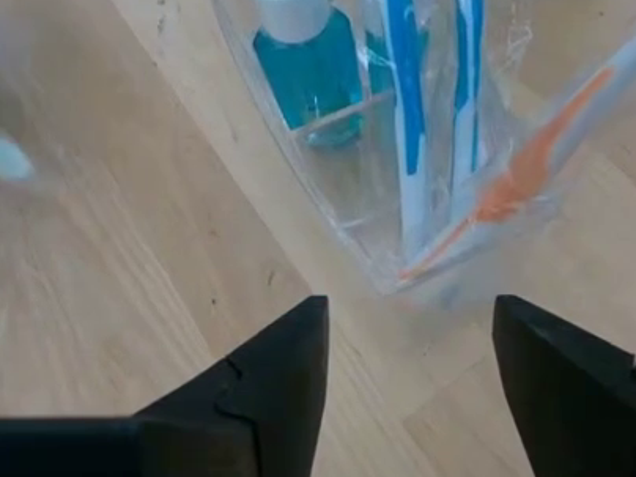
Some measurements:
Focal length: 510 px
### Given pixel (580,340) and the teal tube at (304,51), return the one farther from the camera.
The teal tube at (304,51)

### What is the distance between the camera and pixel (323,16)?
169mm

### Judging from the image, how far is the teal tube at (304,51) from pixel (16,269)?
171mm

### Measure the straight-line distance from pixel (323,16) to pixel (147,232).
130mm

